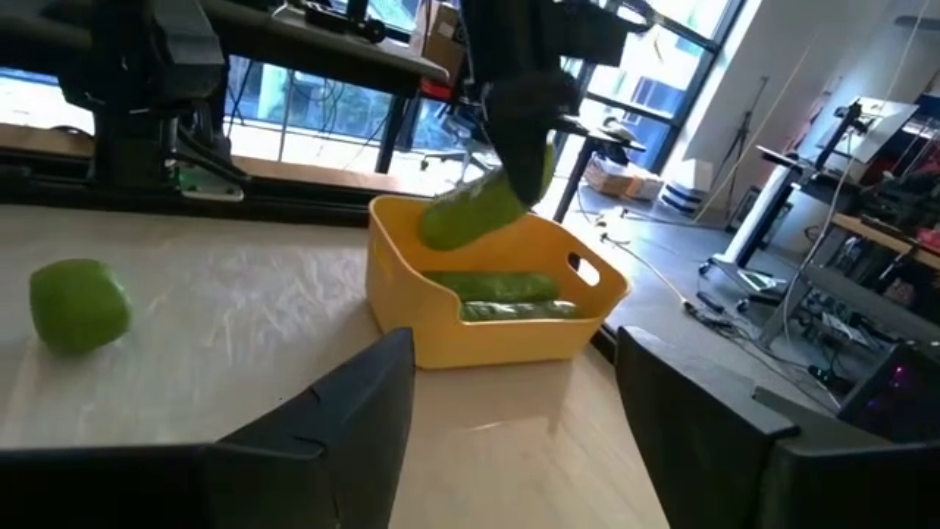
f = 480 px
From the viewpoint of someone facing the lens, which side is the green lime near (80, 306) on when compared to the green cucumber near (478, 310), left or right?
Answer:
Right
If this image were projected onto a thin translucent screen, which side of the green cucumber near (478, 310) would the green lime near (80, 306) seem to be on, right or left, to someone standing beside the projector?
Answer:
Left
